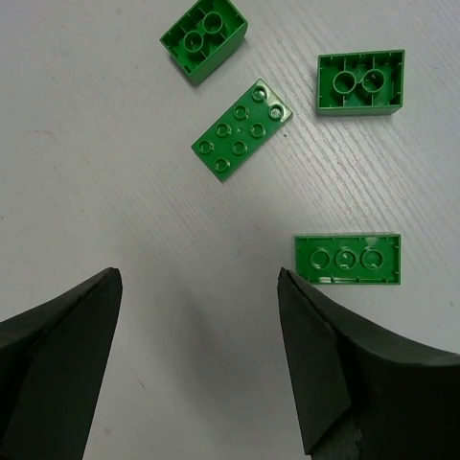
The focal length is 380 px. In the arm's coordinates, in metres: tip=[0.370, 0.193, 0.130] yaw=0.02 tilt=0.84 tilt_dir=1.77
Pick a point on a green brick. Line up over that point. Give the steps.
Green brick: pixel (258, 114)
Where the gripper would land: (237, 249)
Offset right in the picture: about 0.014 m
Offset up in the picture: about 0.089 m
Picture right, in the arm's axes = (cos(yaw), sin(yaw)) = (cos(0.02), sin(0.02)) = (1.000, 0.020)
Picture up, in the arm's axes = (-sin(yaw), cos(yaw)) = (-0.020, 1.000)
Move = offset right * picture right + offset up * picture up = 0.014 * (1.000, 0.020) + 0.089 * (-0.020, 1.000) = (0.012, 0.089) m
Goal = tip + move = (0.370, 0.193) + (0.012, 0.089) = (0.382, 0.282) m
Distance to move = sqrt(0.012^2 + 0.089^2) = 0.090 m
Already lined up (within 0.02 m)? 0.090 >= 0.02, so no
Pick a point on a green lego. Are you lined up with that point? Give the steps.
Green lego: pixel (358, 83)
Where the gripper would land: (237, 249)
Offset right in the picture: about 0.073 m
Offset up in the picture: about 0.102 m
Picture right, in the arm's axes = (cos(yaw), sin(yaw)) = (cos(0.02), sin(0.02)) = (1.000, 0.020)
Picture up, in the arm's axes = (-sin(yaw), cos(yaw)) = (-0.020, 1.000)
Move = offset right * picture right + offset up * picture up = 0.073 * (1.000, 0.020) + 0.102 * (-0.020, 1.000) = (0.071, 0.103) m
Goal = tip + move = (0.370, 0.193) + (0.071, 0.103) = (0.441, 0.296) m
Distance to move = sqrt(0.071^2 + 0.103^2) = 0.125 m
Lined up (within 0.02 m)? 0.125 >= 0.02, so no
